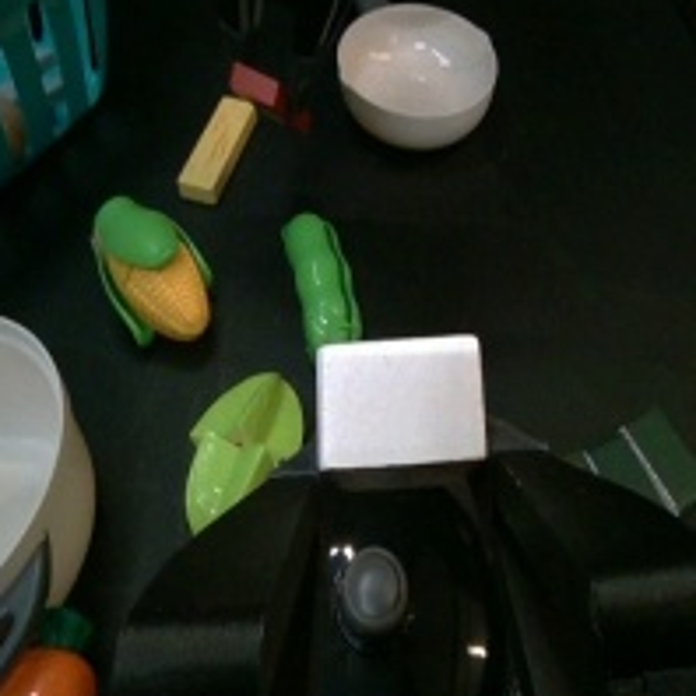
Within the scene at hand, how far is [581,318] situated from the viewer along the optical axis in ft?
1.044

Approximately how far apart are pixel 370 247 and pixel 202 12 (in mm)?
254

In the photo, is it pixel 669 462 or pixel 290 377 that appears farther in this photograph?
pixel 290 377

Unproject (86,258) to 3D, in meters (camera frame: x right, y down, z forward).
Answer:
(-0.160, -0.041, 0.350)

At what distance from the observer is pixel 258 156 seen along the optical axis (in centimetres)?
39.1

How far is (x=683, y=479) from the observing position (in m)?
0.228

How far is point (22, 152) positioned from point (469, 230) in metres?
0.295

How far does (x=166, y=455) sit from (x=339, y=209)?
161 mm

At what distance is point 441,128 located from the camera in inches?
14.57

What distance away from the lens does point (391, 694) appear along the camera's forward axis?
0.705 ft

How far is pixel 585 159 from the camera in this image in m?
0.384

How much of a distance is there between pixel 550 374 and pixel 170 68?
1.107ft

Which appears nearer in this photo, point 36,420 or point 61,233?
point 36,420

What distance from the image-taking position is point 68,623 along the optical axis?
221 millimetres

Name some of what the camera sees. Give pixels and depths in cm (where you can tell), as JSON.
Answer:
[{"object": "green leaf", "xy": [251, 444], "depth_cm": 23.6}, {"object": "white block", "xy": [402, 402]}]

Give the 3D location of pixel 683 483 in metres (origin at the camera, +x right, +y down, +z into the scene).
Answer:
(0.146, 0.044, 0.228)

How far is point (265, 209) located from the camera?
0.367m
